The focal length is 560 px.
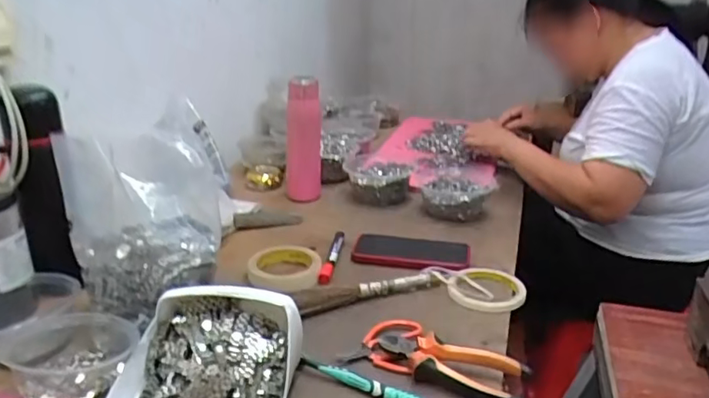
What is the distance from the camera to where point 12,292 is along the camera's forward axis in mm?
651

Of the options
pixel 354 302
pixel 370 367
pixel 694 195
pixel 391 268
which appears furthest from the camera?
pixel 694 195

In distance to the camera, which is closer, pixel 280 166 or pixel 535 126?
pixel 280 166

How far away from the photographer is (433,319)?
677 mm

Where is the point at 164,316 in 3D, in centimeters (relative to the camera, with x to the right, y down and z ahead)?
(-19.1, 11.8, 56.8)

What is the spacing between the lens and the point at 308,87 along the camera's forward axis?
973 mm

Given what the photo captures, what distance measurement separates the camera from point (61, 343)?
0.60m

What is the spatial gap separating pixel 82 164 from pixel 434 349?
433mm

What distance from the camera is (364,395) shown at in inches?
21.44

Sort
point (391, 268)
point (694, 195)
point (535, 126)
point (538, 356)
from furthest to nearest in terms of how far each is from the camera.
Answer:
point (535, 126) > point (538, 356) > point (694, 195) > point (391, 268)

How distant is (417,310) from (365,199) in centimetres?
36.0

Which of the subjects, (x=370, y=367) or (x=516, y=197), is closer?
(x=370, y=367)

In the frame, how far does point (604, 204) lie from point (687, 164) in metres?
0.18

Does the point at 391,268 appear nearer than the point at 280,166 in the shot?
Yes

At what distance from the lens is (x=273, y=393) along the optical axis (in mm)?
503

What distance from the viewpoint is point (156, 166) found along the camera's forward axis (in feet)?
2.75

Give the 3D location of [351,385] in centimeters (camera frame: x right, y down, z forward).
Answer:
(-0.3, 18.3, 55.3)

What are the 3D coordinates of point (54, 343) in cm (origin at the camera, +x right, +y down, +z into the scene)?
(-31.5, 15.2, 59.4)

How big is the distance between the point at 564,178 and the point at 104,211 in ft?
2.52

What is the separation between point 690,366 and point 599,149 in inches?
18.87

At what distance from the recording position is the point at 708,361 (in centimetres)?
62.8

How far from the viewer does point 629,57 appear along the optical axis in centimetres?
104.2

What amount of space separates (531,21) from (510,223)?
565 mm
